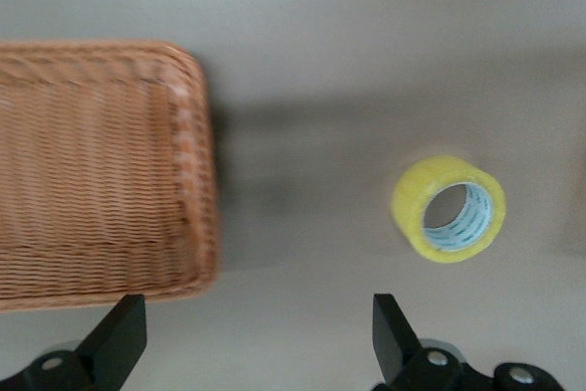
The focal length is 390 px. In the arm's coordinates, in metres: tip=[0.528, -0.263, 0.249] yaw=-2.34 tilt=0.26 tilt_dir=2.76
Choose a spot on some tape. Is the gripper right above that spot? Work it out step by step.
Tape: at (462, 239)
Spot straight below the gripper: (249, 137)
Error right in the picture ≈ 0.238 m
Error up in the picture ≈ -0.125 m
Picture right, in the arm's axes = (cos(yaw), sin(yaw)) = (cos(-2.34), sin(-2.34)) = (-0.696, -0.718)
Picture up, in the arm's axes = (-sin(yaw), cos(yaw)) = (0.718, -0.696)
Move = error right * picture right + error up * picture up = 0.238 * (-0.696, -0.718) + (-0.125) * (0.718, -0.696) = (-0.255, -0.084) m
New position = tip + move = (0.528, -0.263) + (-0.255, -0.084) = (0.273, -0.347) m
Distance to move = sqrt((-0.255)^2 + (-0.084)^2) = 0.268 m
Lined up (within 0.02 m)? 0.268 >= 0.02, so no
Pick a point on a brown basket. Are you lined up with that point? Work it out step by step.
Brown basket: at (90, 186)
Spot straight below the gripper: (249, 137)
Error right in the picture ≈ -0.165 m
Error up in the picture ≈ -0.041 m
Picture right, in the arm's axes = (cos(yaw), sin(yaw)) = (cos(-2.34), sin(-2.34)) = (-0.696, -0.718)
Picture up, in the arm's axes = (-sin(yaw), cos(yaw)) = (0.718, -0.696)
Move = error right * picture right + error up * picture up = -0.165 * (-0.696, -0.718) + (-0.041) * (0.718, -0.696) = (0.085, 0.147) m
New position = tip + move = (0.528, -0.263) + (0.085, 0.147) = (0.613, -0.116) m
Distance to move = sqrt(0.085^2 + 0.147^2) = 0.170 m
Lined up (within 0.02 m)? 0.170 >= 0.02, so no
